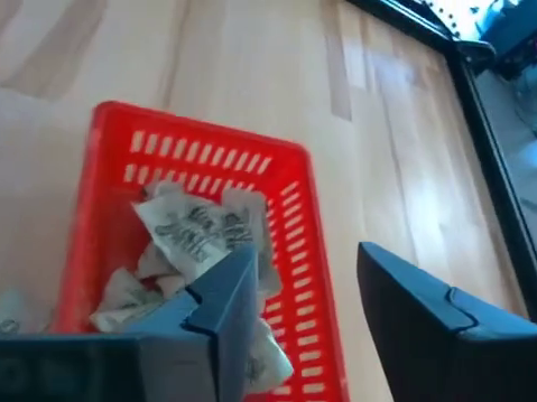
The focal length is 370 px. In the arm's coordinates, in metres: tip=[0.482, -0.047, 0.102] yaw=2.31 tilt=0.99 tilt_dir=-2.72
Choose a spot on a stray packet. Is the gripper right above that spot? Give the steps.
Stray packet: pixel (269, 370)
Spot straight below the gripper: (212, 335)
Error right in the picture ≈ 0.018 m
Error up in the picture ≈ -0.020 m
Picture right, in the arm's axes = (cos(yaw), sin(yaw)) = (cos(2.31), sin(2.31)) = (-0.674, 0.739)
Picture up, in the arm's axes = (-sin(yaw), cos(yaw)) = (-0.739, -0.674)
Move = error right × picture right + error up × picture up = 0.018 × (-0.674, 0.739) + (-0.020) × (-0.739, -0.674) = (0.003, 0.027) m
Goal = tip + move = (0.482, -0.047) + (0.003, 0.027) = (0.485, -0.020) m
Distance to move = √(0.003² + 0.027²) = 0.027 m
Lined up (within 0.02 m)? 0.027 ≥ 0.02, so no
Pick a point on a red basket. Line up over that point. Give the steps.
Red basket: pixel (150, 146)
Spot straight below the gripper: (212, 335)
Error right in the picture ≈ -0.052 m
Error up in the picture ≈ 0.079 m
Picture right, in the arm's axes = (cos(yaw), sin(yaw)) = (cos(2.31), sin(2.31)) = (-0.674, 0.739)
Picture up, in the arm's axes = (-sin(yaw), cos(yaw)) = (-0.739, -0.674)
Move = error right × picture right + error up × picture up = -0.052 × (-0.674, 0.739) + 0.079 × (-0.739, -0.674) = (-0.023, -0.092) m
Goal = tip + move = (0.482, -0.047) + (-0.023, -0.092) = (0.459, -0.139) m
Distance to move = √((-0.023)² + (-0.092)²) = 0.095 m
Lined up to begin with (within 0.02 m)? 0.095 ≥ 0.02, so no
